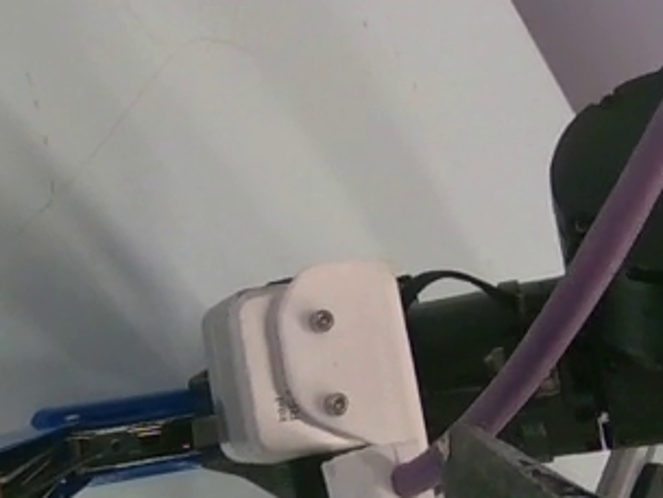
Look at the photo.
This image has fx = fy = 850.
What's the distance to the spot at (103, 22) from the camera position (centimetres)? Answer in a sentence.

Relative to the camera, the spot at (103, 22) sits at a depth of 37.1 centimetres.

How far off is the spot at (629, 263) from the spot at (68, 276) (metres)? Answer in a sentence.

The distance of the spot at (68, 276) from the spot at (629, 263) is about 0.220 metres.

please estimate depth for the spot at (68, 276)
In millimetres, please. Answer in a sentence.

From the lens, the spot at (68, 276) is about 336 millimetres away.

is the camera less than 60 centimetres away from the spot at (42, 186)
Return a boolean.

true

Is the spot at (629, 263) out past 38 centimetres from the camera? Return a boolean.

false

